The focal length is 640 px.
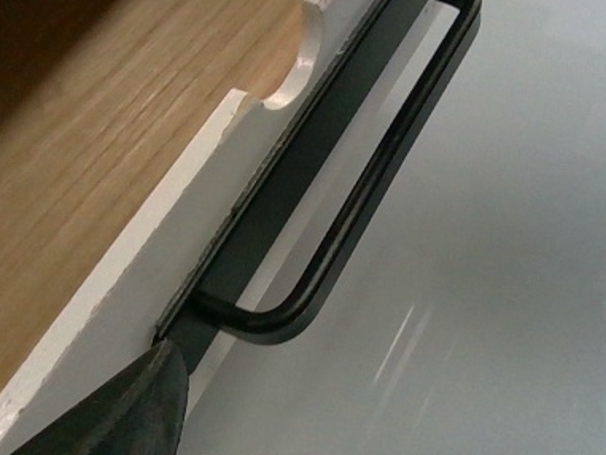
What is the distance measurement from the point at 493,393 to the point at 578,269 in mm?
89

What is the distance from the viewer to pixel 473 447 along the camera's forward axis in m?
0.313

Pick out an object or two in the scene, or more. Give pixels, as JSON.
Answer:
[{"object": "handle", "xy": [379, 129]}]

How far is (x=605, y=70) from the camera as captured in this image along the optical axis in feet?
1.365

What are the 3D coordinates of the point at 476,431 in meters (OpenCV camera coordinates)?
(0.089, 0.105, 0.317)

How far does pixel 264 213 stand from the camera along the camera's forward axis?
0.205m

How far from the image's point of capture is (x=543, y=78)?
42.4 cm

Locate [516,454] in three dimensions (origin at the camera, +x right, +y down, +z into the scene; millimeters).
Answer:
(107, 114, 307)

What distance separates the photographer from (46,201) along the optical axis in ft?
0.888

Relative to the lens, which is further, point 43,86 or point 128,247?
point 43,86

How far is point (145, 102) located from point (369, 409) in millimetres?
190

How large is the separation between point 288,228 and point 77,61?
155 mm

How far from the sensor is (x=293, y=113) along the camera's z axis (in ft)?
0.681

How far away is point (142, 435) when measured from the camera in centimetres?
8.7

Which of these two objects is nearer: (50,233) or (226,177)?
(226,177)

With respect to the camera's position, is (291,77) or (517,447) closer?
(291,77)

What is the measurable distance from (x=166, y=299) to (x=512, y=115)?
30.7 cm

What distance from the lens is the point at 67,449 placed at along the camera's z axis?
7.6cm
